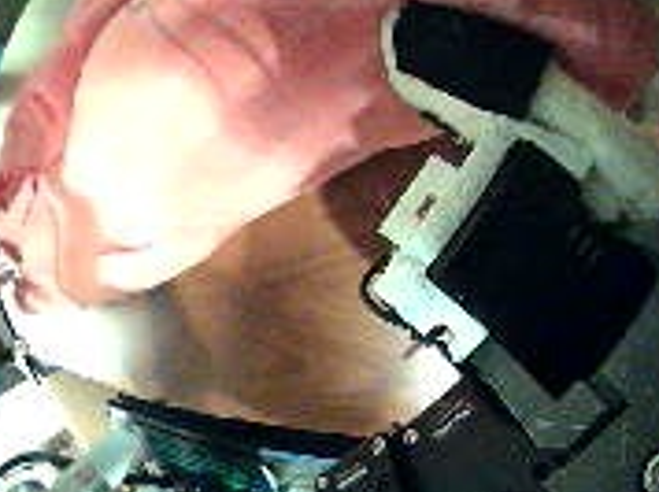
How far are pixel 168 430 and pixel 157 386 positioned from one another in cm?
22.9

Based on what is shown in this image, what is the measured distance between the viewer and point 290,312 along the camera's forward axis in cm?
16.4

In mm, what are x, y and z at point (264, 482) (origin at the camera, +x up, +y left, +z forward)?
(-350, 86, 317)

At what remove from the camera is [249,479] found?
12.87 inches

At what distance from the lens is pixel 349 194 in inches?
5.38

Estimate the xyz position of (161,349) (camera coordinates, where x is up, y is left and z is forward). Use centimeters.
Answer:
(-9.5, 15.6, 21.8)

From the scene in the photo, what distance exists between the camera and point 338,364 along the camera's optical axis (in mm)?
163

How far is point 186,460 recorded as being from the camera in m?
0.38

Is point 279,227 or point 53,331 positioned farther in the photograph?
point 53,331

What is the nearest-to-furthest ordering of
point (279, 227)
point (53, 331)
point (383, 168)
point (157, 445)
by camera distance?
point (383, 168) → point (279, 227) → point (53, 331) → point (157, 445)

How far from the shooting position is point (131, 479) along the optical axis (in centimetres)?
38.4

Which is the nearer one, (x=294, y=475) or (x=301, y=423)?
(x=301, y=423)

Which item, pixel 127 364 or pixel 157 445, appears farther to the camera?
pixel 157 445

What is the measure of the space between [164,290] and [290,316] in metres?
0.11

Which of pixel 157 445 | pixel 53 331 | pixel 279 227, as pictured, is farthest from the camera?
pixel 157 445

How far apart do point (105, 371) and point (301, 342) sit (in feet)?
1.07

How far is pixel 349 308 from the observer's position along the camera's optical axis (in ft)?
0.50

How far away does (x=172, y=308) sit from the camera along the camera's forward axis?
198 millimetres

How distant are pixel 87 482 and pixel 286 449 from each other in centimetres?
44.2

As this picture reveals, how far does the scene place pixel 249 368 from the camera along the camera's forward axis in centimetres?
18.7

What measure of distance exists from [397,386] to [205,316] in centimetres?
14.2

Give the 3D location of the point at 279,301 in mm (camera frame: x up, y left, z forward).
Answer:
(-33, 30, 164)

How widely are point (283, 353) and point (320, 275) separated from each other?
6.4 centimetres
